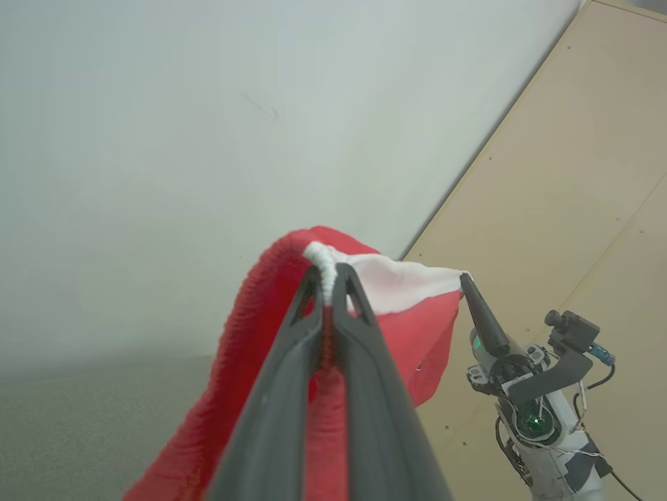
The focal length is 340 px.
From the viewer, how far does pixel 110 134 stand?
1.537ft

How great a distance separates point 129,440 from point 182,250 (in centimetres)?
34.3

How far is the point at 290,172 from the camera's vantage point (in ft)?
2.574

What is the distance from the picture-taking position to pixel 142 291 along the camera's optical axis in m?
0.632

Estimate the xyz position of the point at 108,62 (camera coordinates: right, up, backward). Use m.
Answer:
(-0.292, 0.245, -0.421)

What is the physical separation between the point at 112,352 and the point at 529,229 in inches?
40.52

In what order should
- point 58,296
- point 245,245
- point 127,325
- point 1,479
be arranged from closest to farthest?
point 1,479 < point 58,296 < point 127,325 < point 245,245

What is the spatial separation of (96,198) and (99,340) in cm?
28.8

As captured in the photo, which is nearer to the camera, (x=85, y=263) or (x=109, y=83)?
(x=109, y=83)

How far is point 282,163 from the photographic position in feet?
2.459

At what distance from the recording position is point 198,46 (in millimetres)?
490

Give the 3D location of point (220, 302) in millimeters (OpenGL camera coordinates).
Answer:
(-279, -128, -816)

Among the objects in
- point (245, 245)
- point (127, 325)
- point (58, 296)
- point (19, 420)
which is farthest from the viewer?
point (245, 245)

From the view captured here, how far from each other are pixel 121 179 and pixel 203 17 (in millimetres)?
264

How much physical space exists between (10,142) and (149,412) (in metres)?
0.456

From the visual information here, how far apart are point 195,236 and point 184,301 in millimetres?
163

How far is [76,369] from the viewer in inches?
23.37

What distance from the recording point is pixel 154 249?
61.1 centimetres

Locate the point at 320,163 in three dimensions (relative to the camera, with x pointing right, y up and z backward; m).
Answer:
(-0.030, 0.213, -0.823)

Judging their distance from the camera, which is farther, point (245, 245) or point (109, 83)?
point (245, 245)

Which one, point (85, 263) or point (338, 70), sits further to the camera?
point (338, 70)

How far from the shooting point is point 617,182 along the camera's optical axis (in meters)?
0.819

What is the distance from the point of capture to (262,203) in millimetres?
766
